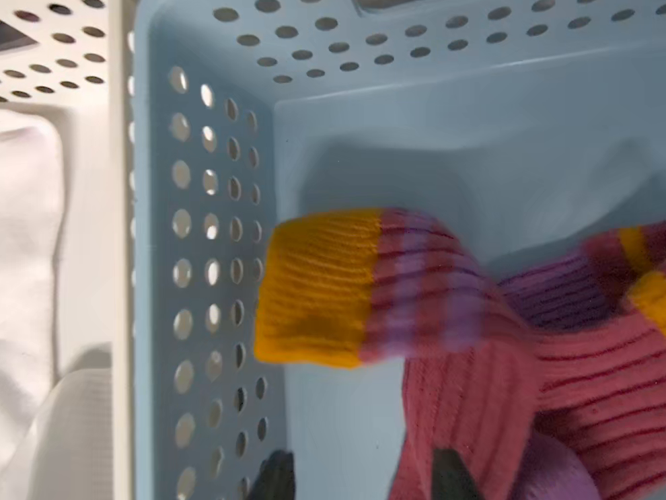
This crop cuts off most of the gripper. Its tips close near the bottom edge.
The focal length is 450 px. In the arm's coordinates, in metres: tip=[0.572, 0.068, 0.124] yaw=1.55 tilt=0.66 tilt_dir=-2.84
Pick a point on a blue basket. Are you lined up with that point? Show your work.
Blue basket: at (488, 145)
Spot straight below the gripper: (395, 406)
Offset right in the picture ~ 0.036 m
Offset up in the picture ~ 0.094 m
Picture right, in the arm's axes = (cos(yaw), sin(yaw)) = (cos(1.55), sin(1.55)) = (0.021, 1.000)
Picture up, in the arm's axes = (-sin(yaw), cos(yaw)) = (-1.000, 0.021)
Move = offset right * picture right + offset up * picture up = 0.036 * (0.021, 1.000) + 0.094 * (-1.000, 0.021) = (-0.093, 0.038) m
New position = tip + move = (0.572, 0.068) + (-0.093, 0.038) = (0.479, 0.106) m
Distance to move = sqrt((-0.093)**2 + 0.038**2) = 0.100 m
Lined up (within 0.02 m)? 0.100 >= 0.02, so no
